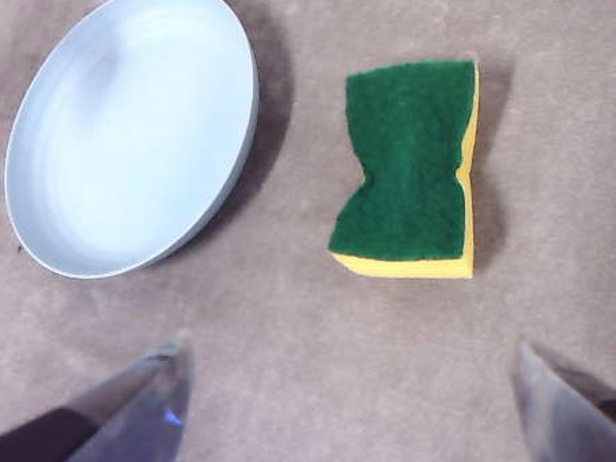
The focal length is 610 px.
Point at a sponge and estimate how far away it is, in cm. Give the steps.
Location: (405, 227)
Edges: (400, 277), (407, 63)
Size in pixels = sqrt((407 - 400)^2 + (277 - 63)^2) = 214 px
True size: about 10.5 cm
Distance from the camera = focal length * true size / size in pixels = 610 * 10.5 / 214 = 29.9 cm
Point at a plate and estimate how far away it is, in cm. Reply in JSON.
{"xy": [131, 139], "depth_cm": 41.2}
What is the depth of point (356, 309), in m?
0.317
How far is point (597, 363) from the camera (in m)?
0.263
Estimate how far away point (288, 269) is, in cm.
34.0
